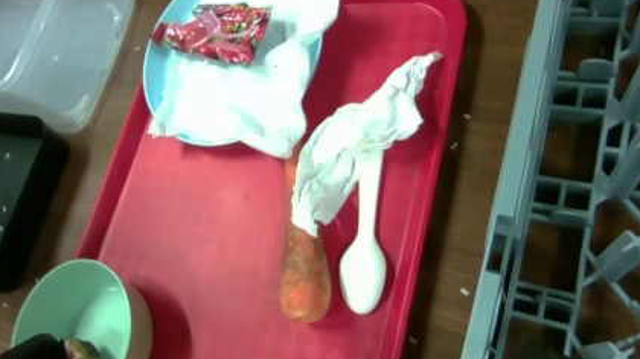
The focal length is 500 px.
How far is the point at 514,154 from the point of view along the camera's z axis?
0.262 metres

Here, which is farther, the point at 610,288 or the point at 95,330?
the point at 95,330

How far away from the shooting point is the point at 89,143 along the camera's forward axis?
49.9cm

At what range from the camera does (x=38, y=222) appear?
0.472m

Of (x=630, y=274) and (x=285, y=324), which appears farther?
(x=285, y=324)

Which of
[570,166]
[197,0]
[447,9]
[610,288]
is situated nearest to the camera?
[610,288]

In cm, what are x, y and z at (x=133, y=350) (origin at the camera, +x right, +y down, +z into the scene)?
(-13.9, 12.8, 35.8)

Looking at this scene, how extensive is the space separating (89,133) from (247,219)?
0.223m

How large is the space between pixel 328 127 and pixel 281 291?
0.428 feet

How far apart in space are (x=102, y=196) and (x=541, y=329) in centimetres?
37.5

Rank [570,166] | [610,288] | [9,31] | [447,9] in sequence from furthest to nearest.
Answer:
[9,31] → [447,9] → [570,166] → [610,288]

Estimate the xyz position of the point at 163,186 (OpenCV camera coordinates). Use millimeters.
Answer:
(-144, 6, 446)

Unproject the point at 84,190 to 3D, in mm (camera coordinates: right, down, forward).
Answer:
(-236, 11, 478)

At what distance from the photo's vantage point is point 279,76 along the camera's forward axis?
41.1cm

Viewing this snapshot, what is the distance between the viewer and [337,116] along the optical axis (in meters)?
0.390

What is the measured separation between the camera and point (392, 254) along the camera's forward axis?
1.180ft

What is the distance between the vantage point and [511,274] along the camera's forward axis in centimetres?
31.7

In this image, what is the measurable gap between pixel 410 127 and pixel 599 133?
12.5 cm

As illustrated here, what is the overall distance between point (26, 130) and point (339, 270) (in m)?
0.374

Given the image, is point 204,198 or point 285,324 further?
point 204,198

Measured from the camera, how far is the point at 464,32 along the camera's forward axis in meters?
0.393

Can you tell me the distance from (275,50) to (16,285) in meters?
0.337

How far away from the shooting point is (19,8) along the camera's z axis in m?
0.613
